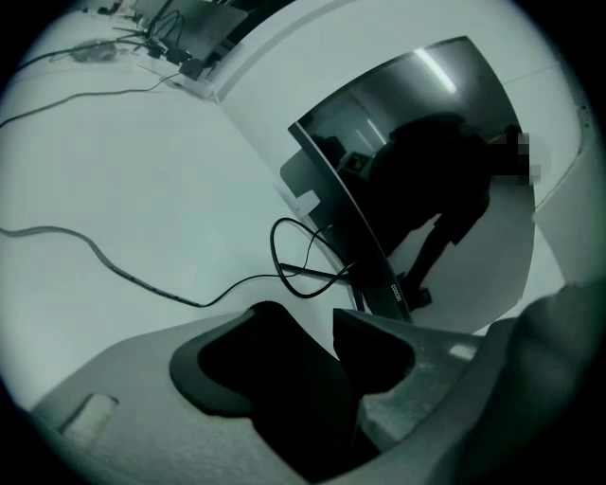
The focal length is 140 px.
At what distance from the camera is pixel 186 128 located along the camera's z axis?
15.2 cm

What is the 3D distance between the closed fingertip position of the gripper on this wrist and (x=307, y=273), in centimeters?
11.1

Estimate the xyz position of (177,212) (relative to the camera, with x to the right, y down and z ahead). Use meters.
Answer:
(-0.117, -0.027, 0.110)

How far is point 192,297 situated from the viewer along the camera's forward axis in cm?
9.2

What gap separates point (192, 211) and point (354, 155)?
198mm

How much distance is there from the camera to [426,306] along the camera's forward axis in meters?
0.22

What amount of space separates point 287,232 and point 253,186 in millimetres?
100

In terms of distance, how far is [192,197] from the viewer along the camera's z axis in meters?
0.13

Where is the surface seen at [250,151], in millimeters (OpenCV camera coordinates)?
(-115, -207, 287)

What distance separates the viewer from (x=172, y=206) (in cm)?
10.7

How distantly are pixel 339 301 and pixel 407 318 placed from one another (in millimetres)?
157

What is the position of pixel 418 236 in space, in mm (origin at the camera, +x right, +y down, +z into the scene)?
(173, -7, 176)

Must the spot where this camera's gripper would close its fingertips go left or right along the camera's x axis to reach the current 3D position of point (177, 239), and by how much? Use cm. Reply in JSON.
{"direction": "left", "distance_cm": 11.4}

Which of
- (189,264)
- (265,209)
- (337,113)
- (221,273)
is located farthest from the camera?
(265,209)

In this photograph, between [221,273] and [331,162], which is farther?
[331,162]

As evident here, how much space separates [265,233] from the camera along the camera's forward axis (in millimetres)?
200

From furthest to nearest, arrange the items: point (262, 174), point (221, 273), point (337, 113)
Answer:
point (262, 174) > point (337, 113) > point (221, 273)

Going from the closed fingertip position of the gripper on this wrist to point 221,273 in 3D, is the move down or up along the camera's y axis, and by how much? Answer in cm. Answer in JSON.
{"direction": "up", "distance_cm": 2.3}

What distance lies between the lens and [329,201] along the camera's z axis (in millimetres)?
284

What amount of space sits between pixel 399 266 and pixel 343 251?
131 mm

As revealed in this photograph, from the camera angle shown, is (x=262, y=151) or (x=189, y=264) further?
(x=262, y=151)

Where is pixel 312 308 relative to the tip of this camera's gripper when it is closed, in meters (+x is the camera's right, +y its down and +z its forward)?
(0.010, 0.047, 0.091)

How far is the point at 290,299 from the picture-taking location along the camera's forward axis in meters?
0.17

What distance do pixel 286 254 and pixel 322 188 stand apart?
15.6cm

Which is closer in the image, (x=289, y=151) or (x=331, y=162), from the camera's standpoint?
(x=331, y=162)

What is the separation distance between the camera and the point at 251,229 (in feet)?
0.60

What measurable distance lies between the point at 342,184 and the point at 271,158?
250 millimetres
